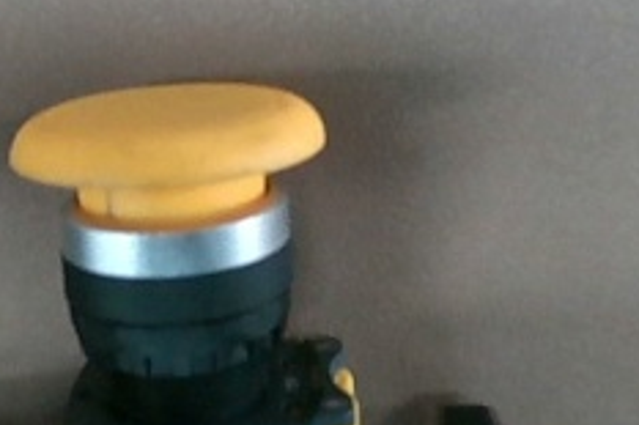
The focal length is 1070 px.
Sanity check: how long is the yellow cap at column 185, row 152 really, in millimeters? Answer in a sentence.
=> At its longest, the yellow cap at column 185, row 152 measures roughly 38 mm.
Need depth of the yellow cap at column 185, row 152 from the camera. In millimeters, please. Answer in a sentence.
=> The camera is separated from the yellow cap at column 185, row 152 by 130 mm.
